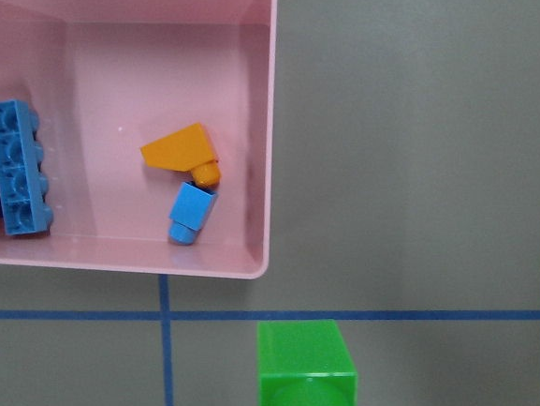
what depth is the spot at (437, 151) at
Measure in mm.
~426 mm.

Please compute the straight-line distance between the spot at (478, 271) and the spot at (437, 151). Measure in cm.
~12.5 cm.

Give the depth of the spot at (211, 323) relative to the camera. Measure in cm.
~45.1 cm.

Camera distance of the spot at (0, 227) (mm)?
~456 mm.

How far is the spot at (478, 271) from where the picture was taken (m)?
~0.428 m.

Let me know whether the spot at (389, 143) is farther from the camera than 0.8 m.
No.

